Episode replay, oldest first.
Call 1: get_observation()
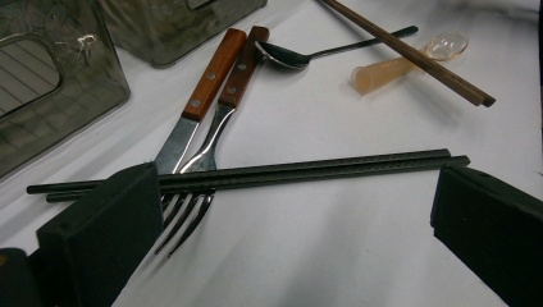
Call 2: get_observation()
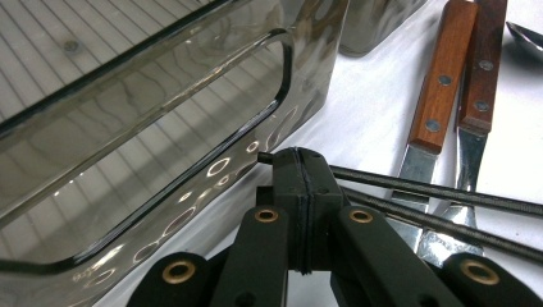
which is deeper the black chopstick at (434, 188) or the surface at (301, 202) the black chopstick at (434, 188)
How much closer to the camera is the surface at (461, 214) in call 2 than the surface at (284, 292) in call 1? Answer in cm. 2.1 cm
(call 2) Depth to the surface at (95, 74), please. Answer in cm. 4.7 cm
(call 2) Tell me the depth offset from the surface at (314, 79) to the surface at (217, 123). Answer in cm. 2.6 cm
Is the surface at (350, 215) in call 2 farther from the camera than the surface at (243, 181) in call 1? no
